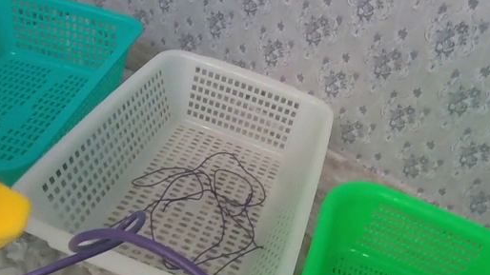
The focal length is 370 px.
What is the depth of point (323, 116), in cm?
51.8
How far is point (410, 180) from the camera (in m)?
0.620
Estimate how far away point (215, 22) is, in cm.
64.3
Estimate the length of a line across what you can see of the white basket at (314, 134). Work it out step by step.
Actual span ≈ 26.7 cm
Edge pixels: (66, 134), (311, 207)
Span in the image = √((311 - 66)² + (207 - 134)²) = 256 px
